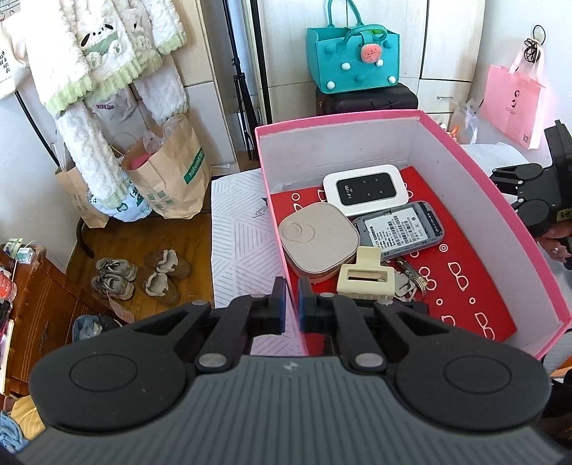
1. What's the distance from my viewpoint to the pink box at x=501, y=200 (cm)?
The estimated depth of the pink box at x=501, y=200 from the camera is 18.5cm.
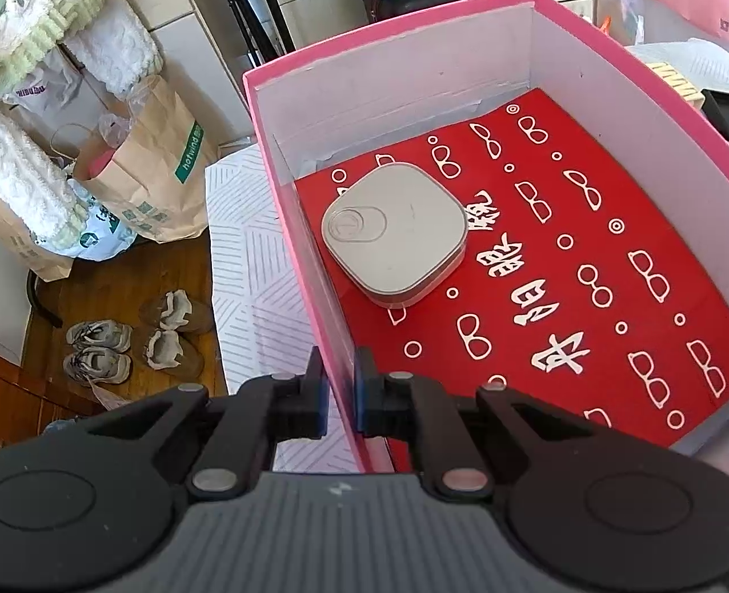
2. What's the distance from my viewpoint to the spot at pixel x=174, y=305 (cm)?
The estimated depth of the spot at pixel x=174, y=305 from the camera is 102.6cm.
